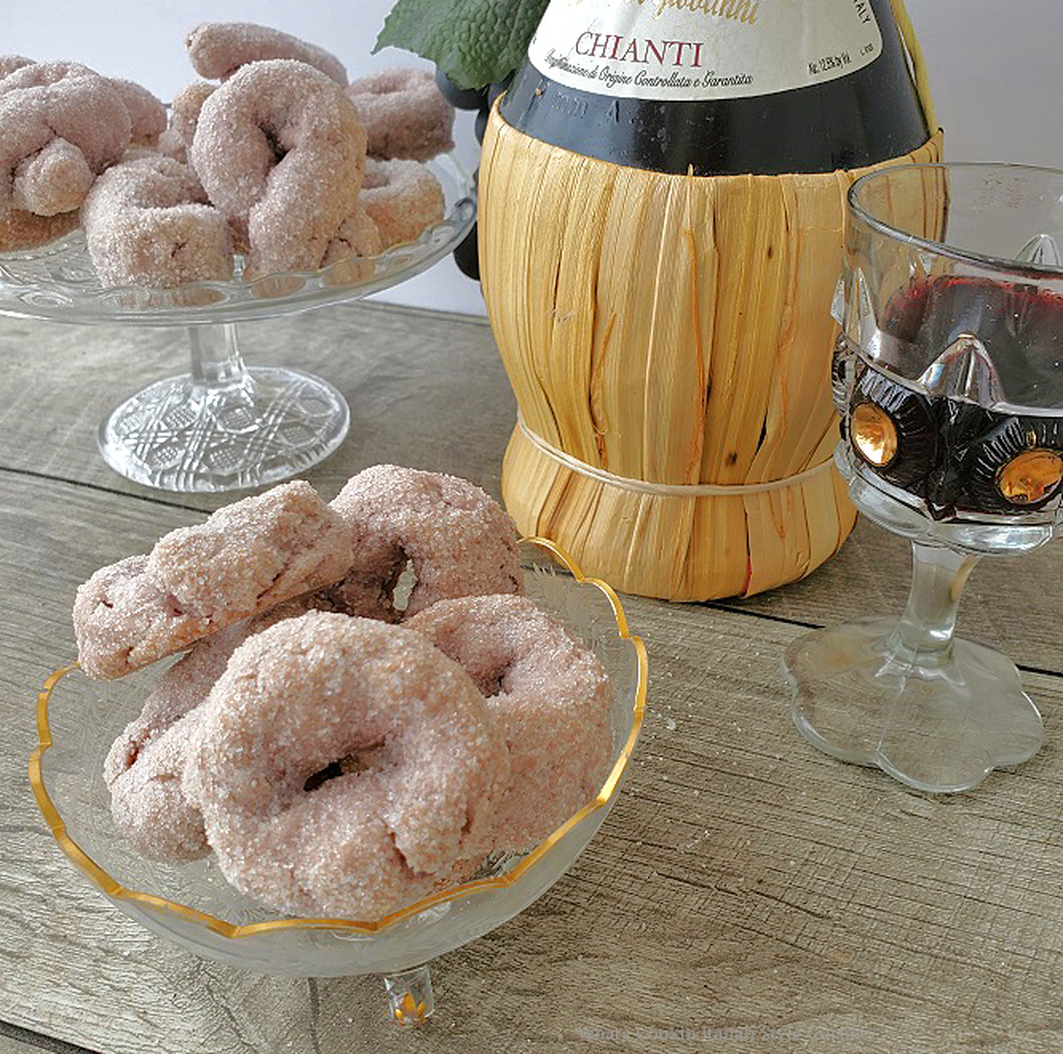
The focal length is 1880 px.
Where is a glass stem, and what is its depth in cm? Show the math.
Position in the image: (932, 602)
Edge pixels: (920, 661), (945, 546)
Size in pixels = sqrt((945 - 920)^2 + (661 - 546)^2) = 118 px
Physical size: about 3.4 cm
Distance = focal length * physical size / size in pixels = 1880 * 3.4 / 118 = 54.2 cm
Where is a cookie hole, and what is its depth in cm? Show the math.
Position in the image: (347, 767)
Edge pixels: (304, 784), (382, 752)
Size in pixels = sqrt((382 - 304)^2 + (784 - 752)^2) = 84 px
Physical size: about 1.9 cm
Distance = focal length * physical size / size in pixels = 1880 * 1.9 / 84 = 42.5 cm
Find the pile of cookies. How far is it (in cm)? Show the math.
Position in the image: (347, 695)
Edge pixels: (83, 666), (610, 724)
Size in pixels = sqrt((610 - 83)^2 + (724 - 666)^2) = 530 px
Physical size: about 11.5 cm
Distance = focal length * physical size / size in pixels = 1880 * 11.5 / 530 = 40.8 cm
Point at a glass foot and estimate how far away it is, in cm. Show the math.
Position in the image: (912, 706)
Edge pixels: (784, 668), (1043, 741)
Size in pixels = sqrt((1043 - 784)^2 + (741 - 668)^2) = 269 px
Physical size: about 7.6 cm
Distance = focal length * physical size / size in pixels = 1880 * 7.6 / 269 = 53.1 cm
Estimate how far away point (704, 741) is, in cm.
52.5
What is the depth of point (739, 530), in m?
0.579
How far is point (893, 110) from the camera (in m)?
0.533
